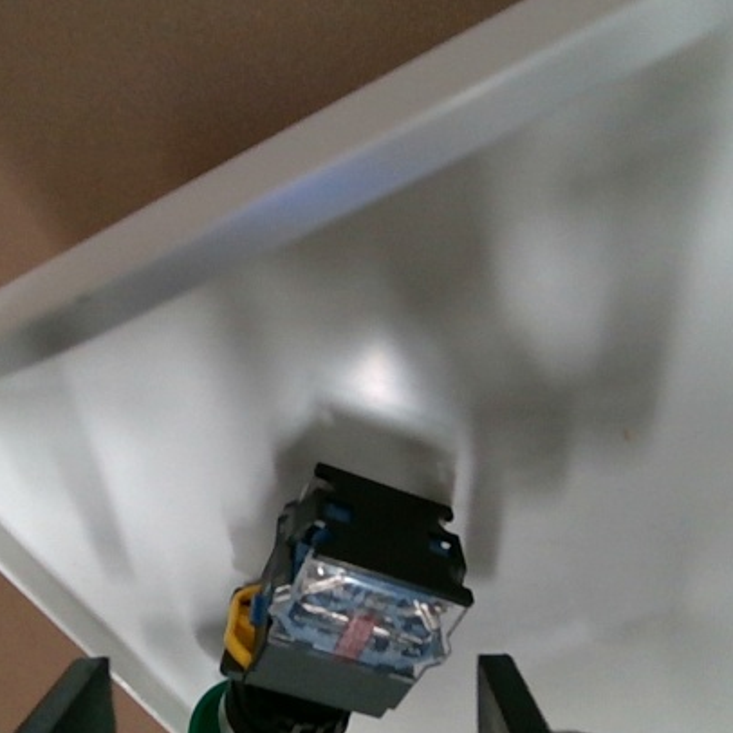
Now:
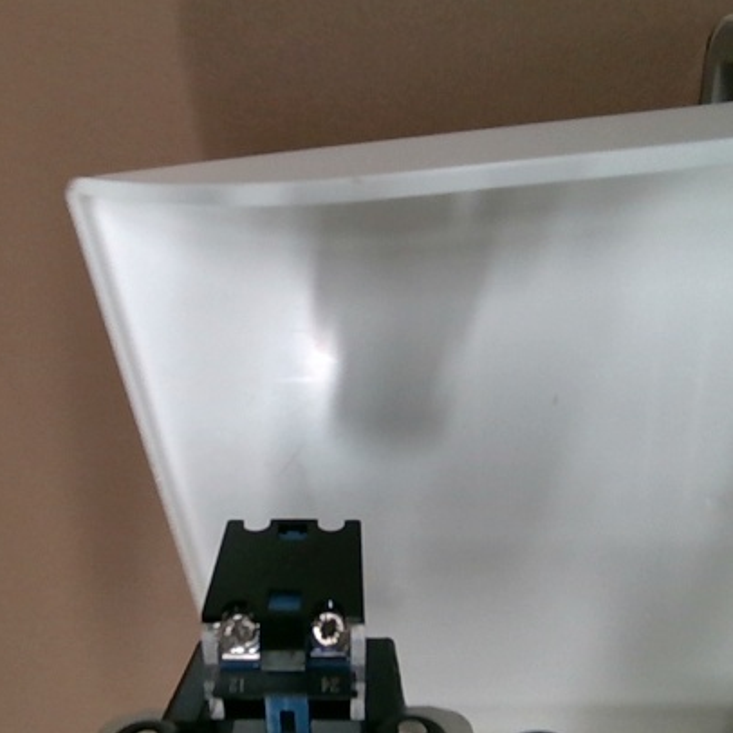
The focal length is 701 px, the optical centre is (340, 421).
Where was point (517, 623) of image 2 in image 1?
[677, 719]
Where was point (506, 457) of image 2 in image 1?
[583, 533]
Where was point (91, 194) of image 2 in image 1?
out of view
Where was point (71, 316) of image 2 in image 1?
hidden
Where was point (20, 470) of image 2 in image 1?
[34, 668]
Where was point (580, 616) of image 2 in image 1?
out of view
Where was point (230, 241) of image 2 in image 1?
[78, 389]
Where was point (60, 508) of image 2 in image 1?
hidden
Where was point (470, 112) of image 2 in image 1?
[371, 74]
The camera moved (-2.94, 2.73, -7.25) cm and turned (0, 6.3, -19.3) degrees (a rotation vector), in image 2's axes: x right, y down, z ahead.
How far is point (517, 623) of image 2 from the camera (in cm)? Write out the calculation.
In image 1: (677, 719)
Lens distortion: small
Without the rotation = (677, 719) rotated by (0, -6.3, 19.3) degrees = (477, 787)
Parallax in y = 787 - 623 = 164 px
Pixels from centre = 787 - 421 = 366 px
Depth = (focal length × move down - pixels from centre × move ahead) / parallax = (701 × 2.73 - 366 × (-7.25)) / 164 = (1913.73 - (-2653.5)) / 164 = 4567.23 / 164 = 27.8 cm
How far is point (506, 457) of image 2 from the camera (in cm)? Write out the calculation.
In image 1: (583, 533)
Lens distortion: small
Without the rotation = (583, 533) rotated by (0, -6.3, 19.3) degrees = (452, 589)
Parallax in y = 589 - 457 = 132 px
Pixels from centre = 589 - 421 = 168 px
Depth = (focal length × move down - pixels from centre × move ahead) / parallax = (701 × 2.73 - 168 × (-7.25)) / 132 = (1913.73 - (-1218)) / 132 = 3131.73 / 132 = 23.7 cm
